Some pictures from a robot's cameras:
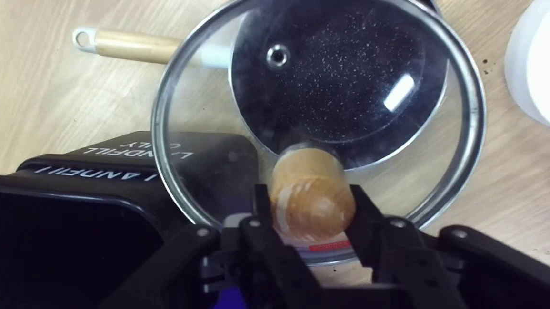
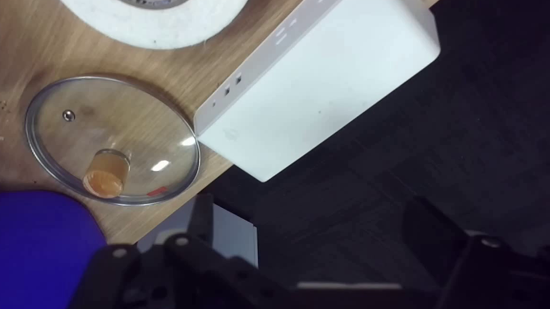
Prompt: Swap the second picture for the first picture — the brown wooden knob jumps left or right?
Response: right

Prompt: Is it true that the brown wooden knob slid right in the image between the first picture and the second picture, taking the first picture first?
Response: no

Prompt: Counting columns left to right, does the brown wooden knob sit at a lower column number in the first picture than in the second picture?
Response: no

